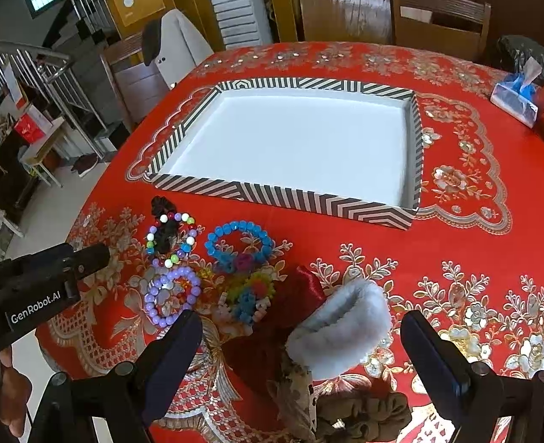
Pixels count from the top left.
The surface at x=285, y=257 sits 25.3 centimetres from the camera.
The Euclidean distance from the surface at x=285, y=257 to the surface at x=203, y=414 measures 17.2 centimetres.
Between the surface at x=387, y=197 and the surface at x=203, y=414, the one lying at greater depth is the surface at x=387, y=197.
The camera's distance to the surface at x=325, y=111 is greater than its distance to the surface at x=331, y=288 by 13.7 centimetres.
